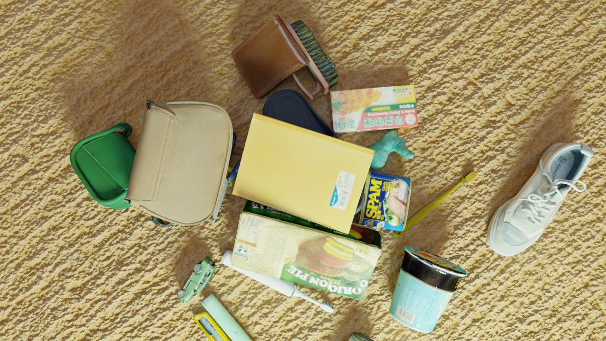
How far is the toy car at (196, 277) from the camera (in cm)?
77.3
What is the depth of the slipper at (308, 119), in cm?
74.3
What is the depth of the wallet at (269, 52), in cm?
77.3
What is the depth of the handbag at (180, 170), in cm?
71.3
